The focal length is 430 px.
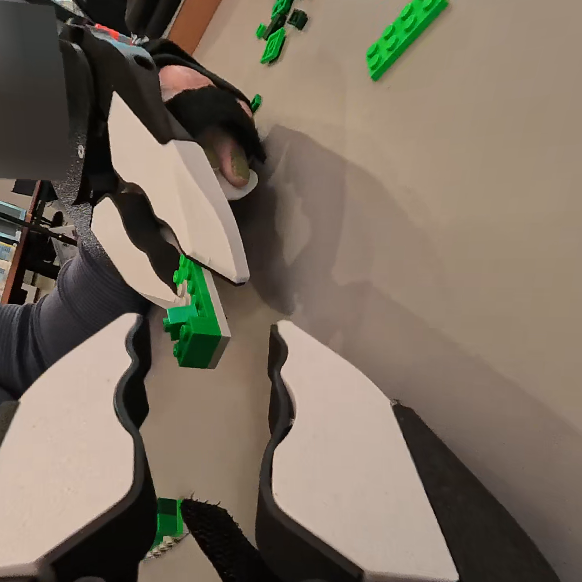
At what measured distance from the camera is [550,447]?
4.01 inches

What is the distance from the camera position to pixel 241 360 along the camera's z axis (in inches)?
8.25

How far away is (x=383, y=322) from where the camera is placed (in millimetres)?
150

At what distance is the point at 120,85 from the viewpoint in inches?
6.81

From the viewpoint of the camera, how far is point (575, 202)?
12.1cm

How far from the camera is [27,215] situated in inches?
82.26

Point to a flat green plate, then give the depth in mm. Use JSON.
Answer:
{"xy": [407, 27], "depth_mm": 191}

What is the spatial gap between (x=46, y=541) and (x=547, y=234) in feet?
0.42

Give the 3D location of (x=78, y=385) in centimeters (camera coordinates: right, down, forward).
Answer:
(-4.7, 2.1, 8.7)

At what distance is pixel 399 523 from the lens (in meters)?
0.07

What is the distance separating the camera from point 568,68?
5.40 inches

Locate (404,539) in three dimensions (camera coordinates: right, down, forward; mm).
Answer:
(17, 38, 66)
